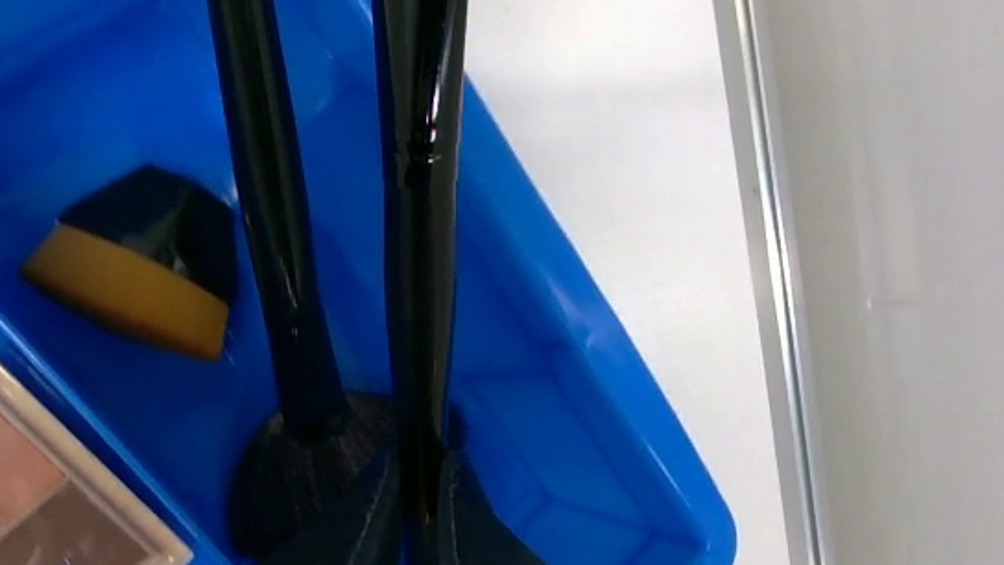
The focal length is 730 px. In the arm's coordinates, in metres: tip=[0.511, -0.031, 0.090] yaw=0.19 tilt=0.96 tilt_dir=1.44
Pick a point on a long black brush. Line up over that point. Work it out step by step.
Long black brush: pixel (312, 449)
Going straight down, the gripper lands at: (336, 444)
Gap right in the image ≈ -0.011 m
Gap up in the image ≈ 0.000 m
Image right, in the arm's axes = (cos(yaw), sin(yaw)) = (cos(0.19), sin(0.19)) = (0.982, 0.189)
Image up, in the arm's axes = (-sin(yaw), cos(yaw)) = (-0.189, 0.982)
Move = gap right × image right + gap up × image up = -0.011 × (0.982, 0.189) + 0.000 × (-0.189, 0.982) = (-0.011, -0.002) m
Goal = tip + move = (0.511, -0.031) + (-0.011, -0.002) = (0.500, -0.033) m
Length of the move = √((-0.011)² + (-0.002)²) = 0.011 m
Lined up before moving (within 0.02 m)? 0.011 < 0.02, so yes
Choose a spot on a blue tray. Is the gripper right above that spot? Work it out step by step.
Blue tray: pixel (24, 67)
Going straight down, the gripper lands at: (336, 444)
Gap right in the image ≈ -0.080 m
Gap up in the image ≈ 0.092 m
Image right, in the arm's axes = (cos(yaw), sin(yaw)) = (cos(0.19), sin(0.19)) = (0.982, 0.189)
Image up, in the arm's axes = (-sin(yaw), cos(yaw)) = (-0.189, 0.982)
Move = gap right × image right + gap up × image up = -0.080 × (0.982, 0.189) + 0.092 × (-0.189, 0.982) = (-0.096, 0.075) m
Goal = tip + move = (0.511, -0.031) + (-0.096, 0.075) = (0.415, 0.044) m
Length of the move = √((-0.096)² + 0.075²) = 0.122 m
Lined up (within 0.02 m)? 0.122 ≥ 0.02, so no
